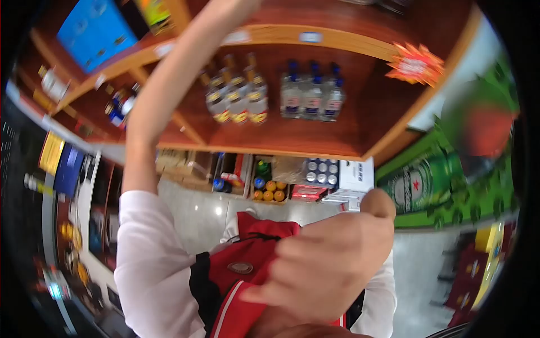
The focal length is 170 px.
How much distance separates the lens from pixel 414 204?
0.751m

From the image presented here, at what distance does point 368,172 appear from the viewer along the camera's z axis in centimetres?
91.4

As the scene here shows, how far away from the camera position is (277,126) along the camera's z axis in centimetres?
70.8

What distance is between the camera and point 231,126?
69.7 cm

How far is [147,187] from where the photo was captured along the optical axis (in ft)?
0.678

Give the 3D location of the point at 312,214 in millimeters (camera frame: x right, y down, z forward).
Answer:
(505, 548, 1589)

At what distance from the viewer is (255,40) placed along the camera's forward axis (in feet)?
0.736

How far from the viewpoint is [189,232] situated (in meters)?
1.523

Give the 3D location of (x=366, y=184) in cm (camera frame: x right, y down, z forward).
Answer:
(64.9, 16.0, 91.8)

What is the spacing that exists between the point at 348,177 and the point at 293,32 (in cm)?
91.9

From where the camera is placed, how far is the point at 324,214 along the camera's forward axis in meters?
1.522

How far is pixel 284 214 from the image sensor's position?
1.625 m

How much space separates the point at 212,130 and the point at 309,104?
391 millimetres

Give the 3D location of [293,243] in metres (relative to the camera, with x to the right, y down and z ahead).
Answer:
(0.024, 0.064, 0.118)
